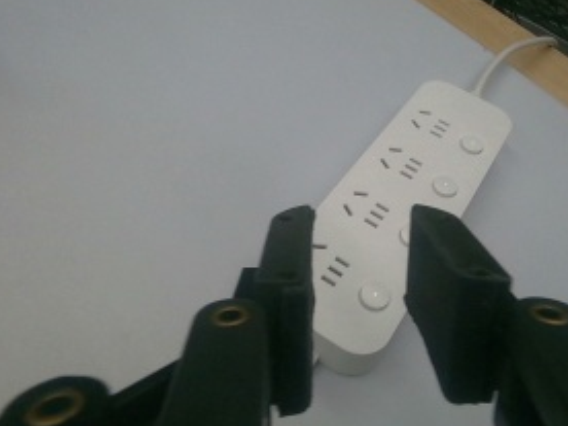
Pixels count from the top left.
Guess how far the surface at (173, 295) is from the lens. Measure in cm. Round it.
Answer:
Around 24 cm
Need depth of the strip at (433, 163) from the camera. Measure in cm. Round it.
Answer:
Around 26 cm
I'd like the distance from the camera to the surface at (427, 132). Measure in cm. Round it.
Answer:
Around 27 cm
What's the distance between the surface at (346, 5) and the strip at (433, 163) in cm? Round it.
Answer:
Around 22 cm
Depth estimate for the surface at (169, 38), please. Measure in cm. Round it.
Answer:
Around 36 cm
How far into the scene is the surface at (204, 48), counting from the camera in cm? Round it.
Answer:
Around 35 cm
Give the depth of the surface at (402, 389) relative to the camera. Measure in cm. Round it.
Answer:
Around 22 cm
